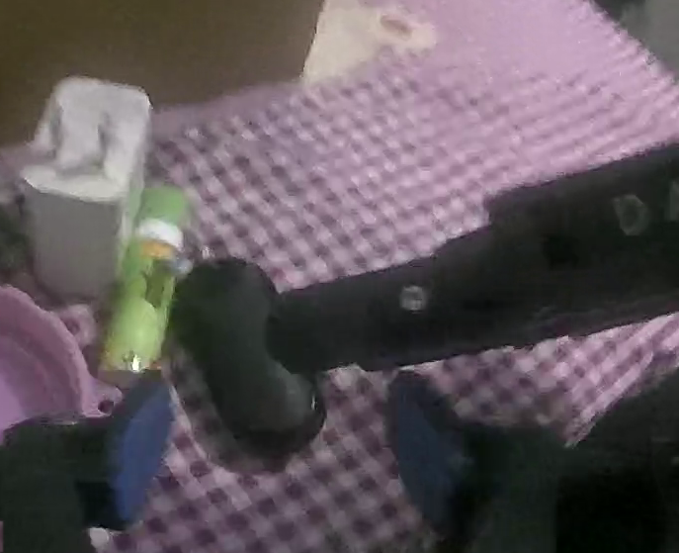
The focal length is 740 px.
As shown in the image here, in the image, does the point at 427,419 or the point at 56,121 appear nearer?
the point at 427,419

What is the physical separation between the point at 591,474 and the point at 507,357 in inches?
5.71

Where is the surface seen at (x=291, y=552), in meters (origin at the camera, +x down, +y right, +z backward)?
(0.071, -0.012, -0.182)

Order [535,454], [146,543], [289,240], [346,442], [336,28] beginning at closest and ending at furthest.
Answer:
[535,454], [146,543], [346,442], [289,240], [336,28]

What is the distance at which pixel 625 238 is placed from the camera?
0.400 ft

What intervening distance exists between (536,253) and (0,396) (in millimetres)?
142

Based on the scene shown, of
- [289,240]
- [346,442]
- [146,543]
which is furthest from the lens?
[289,240]

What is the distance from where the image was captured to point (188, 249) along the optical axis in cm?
22.9

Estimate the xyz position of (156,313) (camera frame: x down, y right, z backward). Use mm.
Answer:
(11, -50, -201)

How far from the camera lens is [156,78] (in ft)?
0.804

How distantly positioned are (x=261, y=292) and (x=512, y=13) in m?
0.239

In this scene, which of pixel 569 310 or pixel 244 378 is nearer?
pixel 569 310

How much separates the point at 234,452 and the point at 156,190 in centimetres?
8.5

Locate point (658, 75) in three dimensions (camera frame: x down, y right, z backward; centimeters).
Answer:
(-10.5, 17.5, -36.4)

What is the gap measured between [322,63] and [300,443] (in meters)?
0.170

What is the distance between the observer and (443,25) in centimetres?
34.2

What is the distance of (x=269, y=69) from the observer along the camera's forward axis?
274 millimetres

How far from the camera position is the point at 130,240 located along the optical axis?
0.211m

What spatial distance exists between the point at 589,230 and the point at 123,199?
115 mm

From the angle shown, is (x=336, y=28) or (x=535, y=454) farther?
(x=336, y=28)

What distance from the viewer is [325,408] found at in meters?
0.207

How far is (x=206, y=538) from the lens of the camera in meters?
0.179

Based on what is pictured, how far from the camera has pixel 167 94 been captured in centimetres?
25.5
